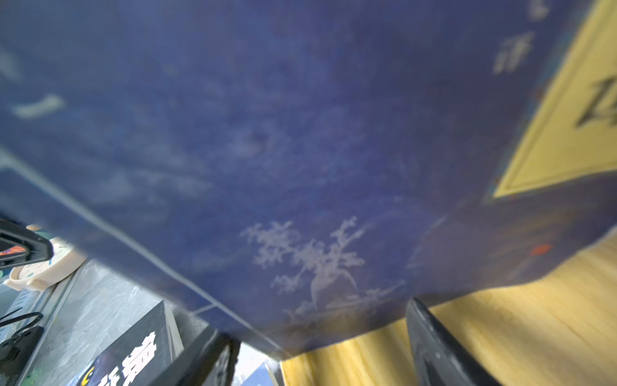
**Question:** How should the jaws travel relative to themselves to get to the dark book?
**Answer:** Left by 25.3 centimeters, down by 24.2 centimeters and forward by 10.6 centimeters.

